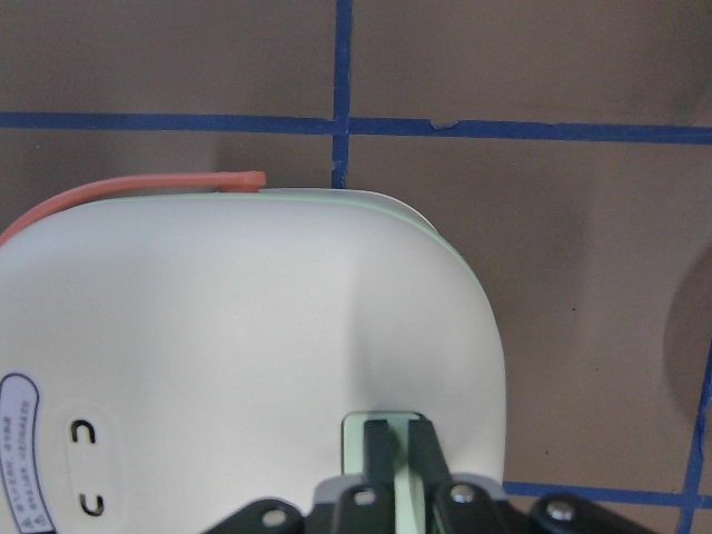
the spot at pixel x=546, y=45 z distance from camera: 30.2 centimetres
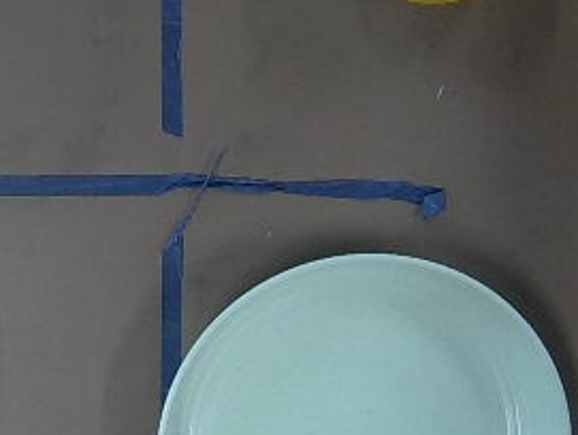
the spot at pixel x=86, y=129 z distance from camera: 47.1 centimetres
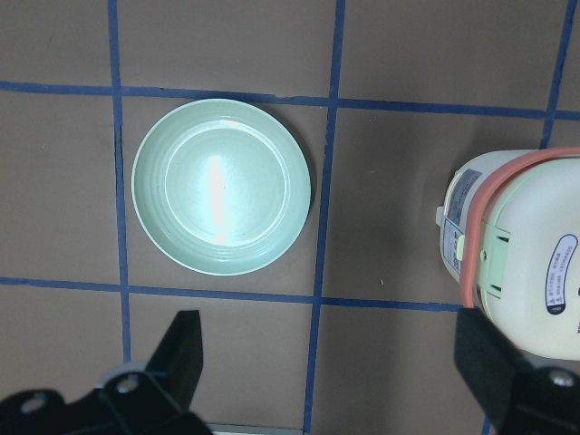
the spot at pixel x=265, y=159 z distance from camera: 48.4 centimetres
